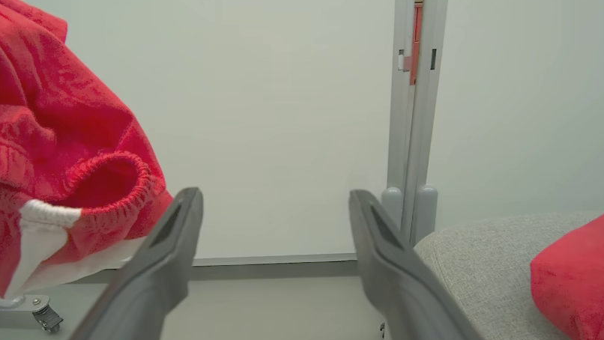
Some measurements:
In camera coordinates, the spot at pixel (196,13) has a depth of 60.9 centimetres.
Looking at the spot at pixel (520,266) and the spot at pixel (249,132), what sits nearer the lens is the spot at pixel (520,266).
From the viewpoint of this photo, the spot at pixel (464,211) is 78.2 centimetres away.
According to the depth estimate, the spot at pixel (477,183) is 75.7 centimetres from the camera.
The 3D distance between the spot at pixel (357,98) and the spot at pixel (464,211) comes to 32.8 centimetres.
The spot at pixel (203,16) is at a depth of 61.1 centimetres.
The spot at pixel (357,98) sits 68.1 centimetres from the camera.
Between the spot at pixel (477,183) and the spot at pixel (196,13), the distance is 61.7 centimetres.
